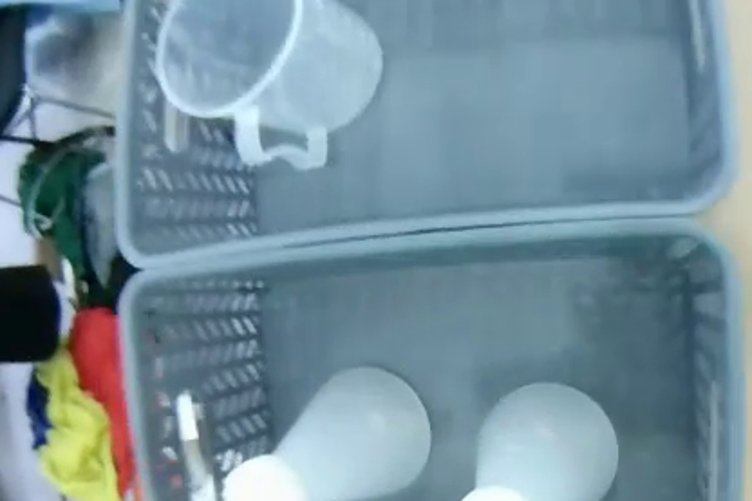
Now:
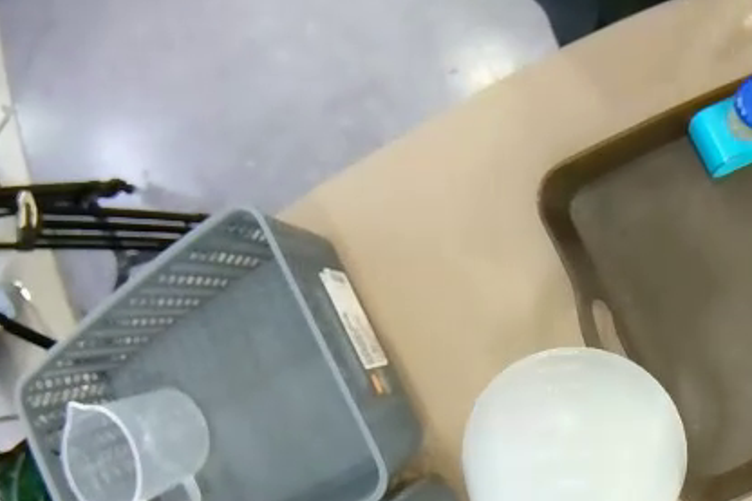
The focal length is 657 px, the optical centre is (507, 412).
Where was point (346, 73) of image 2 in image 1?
out of view
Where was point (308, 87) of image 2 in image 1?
out of view
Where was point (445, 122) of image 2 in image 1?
out of view
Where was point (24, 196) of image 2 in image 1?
out of view
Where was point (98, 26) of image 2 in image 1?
out of view
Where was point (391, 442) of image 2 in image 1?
[702, 163]
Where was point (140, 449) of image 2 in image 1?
[301, 23]
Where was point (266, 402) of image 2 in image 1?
[483, 74]
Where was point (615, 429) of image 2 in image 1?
out of view
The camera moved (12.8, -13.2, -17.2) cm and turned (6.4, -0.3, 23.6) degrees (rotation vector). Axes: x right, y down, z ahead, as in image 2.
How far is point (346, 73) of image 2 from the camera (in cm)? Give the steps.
Same point in image 1: out of view, so can't triangulate
Estimated depth ≈ 135.4 cm
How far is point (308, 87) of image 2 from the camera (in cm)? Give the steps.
Same point in image 1: out of view, so can't triangulate
Estimated depth ≈ 137.4 cm
